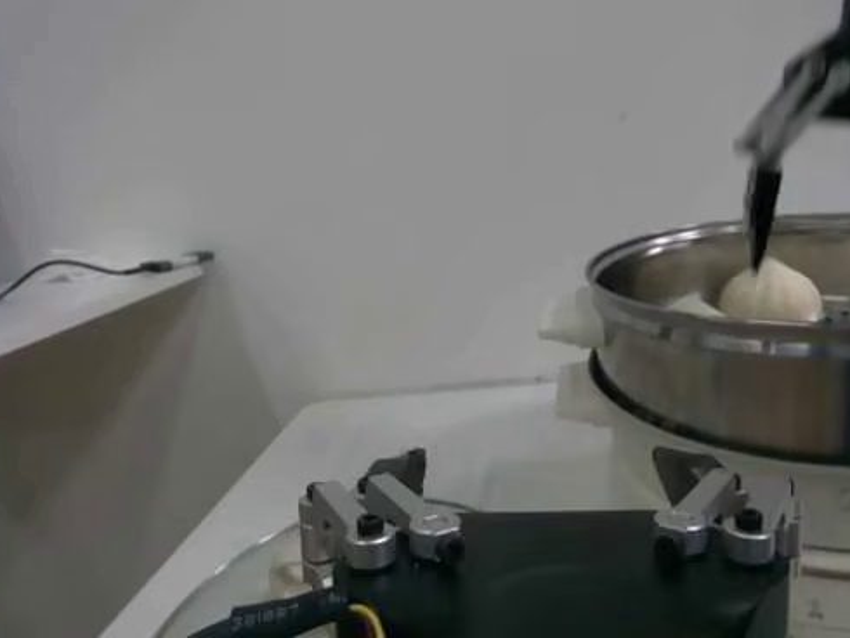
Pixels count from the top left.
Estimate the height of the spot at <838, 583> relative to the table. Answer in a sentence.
Relative to the table, the height of the spot at <838, 583> is 8.3 cm.
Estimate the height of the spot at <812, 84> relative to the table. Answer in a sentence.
Measured up from the table, the spot at <812, 84> is at 33.2 cm.
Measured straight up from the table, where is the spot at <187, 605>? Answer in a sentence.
Relative to the table, the height of the spot at <187, 605> is 0.0 cm.
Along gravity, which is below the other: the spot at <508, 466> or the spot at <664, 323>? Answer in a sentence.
The one that's lower is the spot at <508, 466>.
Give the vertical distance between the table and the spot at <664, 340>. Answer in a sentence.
Measured up from the table, the spot at <664, 340> is at 20.9 cm.
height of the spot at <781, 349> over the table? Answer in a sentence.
Relative to the table, the height of the spot at <781, 349> is 21.6 cm.
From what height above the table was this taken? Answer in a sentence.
The lens's height over the table is 32.7 cm.
